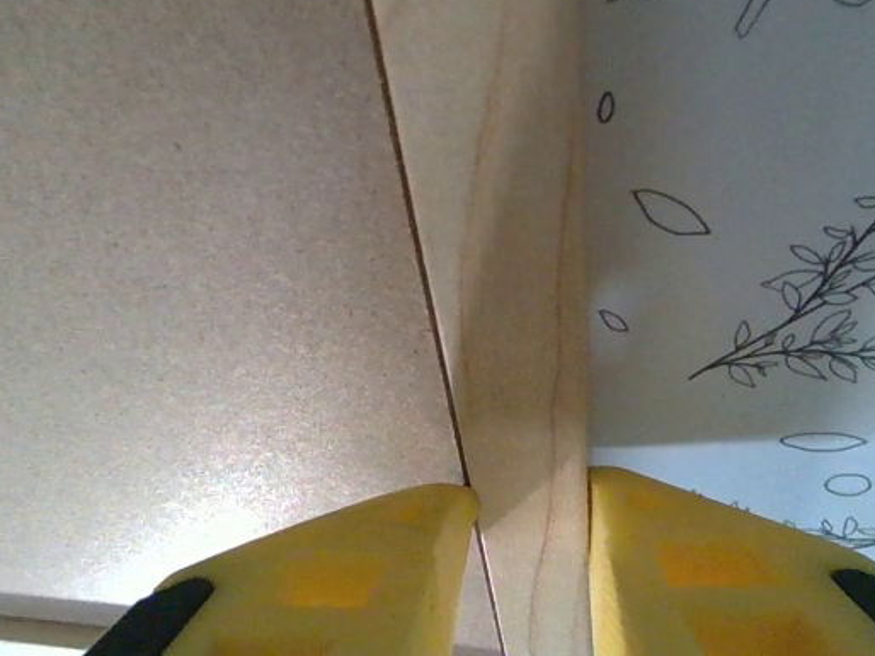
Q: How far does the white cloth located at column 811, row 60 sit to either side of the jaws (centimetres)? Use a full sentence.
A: Lining my fingers up with the white cloth located at column 811, row 60 takes a sideways move of 2.8 cm right.
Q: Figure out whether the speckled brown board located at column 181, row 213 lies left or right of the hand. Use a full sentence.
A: For alignment with the speckled brown board located at column 181, row 213, the direction of travel is left.
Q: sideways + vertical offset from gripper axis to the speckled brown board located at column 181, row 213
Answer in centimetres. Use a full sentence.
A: To line the gripper up with the speckled brown board located at column 181, row 213 in its own frame, it should move 4.1 cm left and 4.1 cm up.
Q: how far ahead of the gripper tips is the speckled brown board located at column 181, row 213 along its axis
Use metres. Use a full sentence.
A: In the gripper's forward direction, the gap from the tips to the speckled brown board located at column 181, row 213 measures 0.005 m.
